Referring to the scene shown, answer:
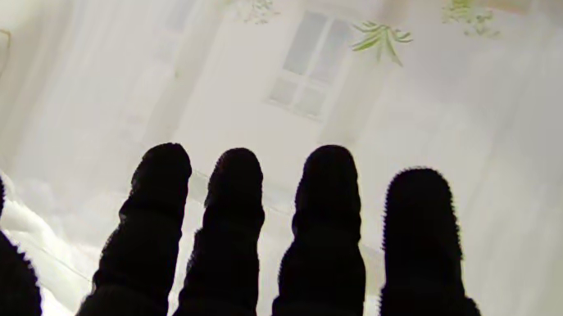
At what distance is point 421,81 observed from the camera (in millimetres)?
644

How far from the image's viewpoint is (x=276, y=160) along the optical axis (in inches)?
26.72

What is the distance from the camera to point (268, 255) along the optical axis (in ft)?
2.222

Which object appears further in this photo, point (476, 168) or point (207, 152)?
point (207, 152)

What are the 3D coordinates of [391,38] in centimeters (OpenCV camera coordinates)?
(14.9, -16.9, 65.5)

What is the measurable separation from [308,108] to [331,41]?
0.341 feet

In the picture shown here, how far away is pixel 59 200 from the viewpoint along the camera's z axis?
0.757 meters

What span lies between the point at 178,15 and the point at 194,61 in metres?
0.090

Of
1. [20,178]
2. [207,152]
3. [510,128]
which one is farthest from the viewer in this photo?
[20,178]

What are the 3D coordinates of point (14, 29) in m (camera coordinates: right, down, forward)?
(-0.517, -0.249, 0.779)

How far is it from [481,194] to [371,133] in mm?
153

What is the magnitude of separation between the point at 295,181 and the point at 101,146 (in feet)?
1.126

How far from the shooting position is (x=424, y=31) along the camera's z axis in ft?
2.115

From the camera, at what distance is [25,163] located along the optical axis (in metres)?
0.776

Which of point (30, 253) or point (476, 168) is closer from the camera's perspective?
point (476, 168)

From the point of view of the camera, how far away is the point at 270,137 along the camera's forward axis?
0.682 metres

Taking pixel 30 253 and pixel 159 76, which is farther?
pixel 30 253

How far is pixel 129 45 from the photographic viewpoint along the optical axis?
0.743 meters

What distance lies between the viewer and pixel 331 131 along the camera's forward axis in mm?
665

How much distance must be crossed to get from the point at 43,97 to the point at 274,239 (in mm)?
504

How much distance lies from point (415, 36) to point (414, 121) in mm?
117

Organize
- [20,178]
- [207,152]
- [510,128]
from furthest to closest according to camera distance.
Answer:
[20,178], [207,152], [510,128]

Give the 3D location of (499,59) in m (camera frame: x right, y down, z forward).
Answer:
(0.273, -0.128, 0.627)
